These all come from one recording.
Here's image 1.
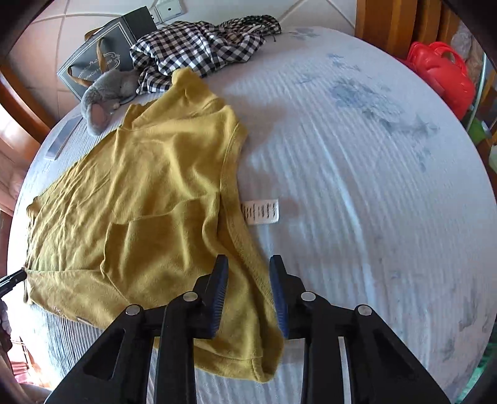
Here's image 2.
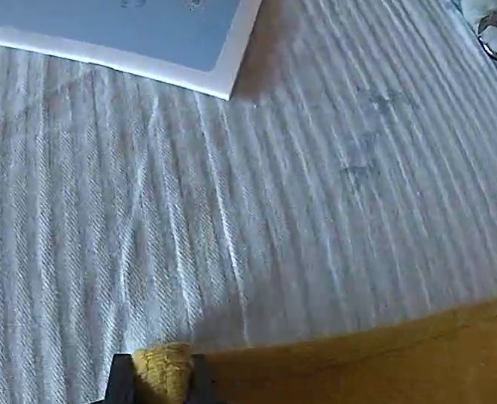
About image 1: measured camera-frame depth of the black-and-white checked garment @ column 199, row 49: 251 mm
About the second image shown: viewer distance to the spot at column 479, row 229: 177 mm
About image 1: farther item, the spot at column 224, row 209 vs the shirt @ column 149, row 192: the shirt @ column 149, row 192
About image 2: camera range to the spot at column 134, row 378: 105 mm
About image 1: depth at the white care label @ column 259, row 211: 174 mm
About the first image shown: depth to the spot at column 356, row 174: 166 mm
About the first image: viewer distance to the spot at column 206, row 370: 113 mm
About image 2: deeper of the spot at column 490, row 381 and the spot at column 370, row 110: the spot at column 370, row 110
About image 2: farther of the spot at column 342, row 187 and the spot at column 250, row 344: the spot at column 342, row 187
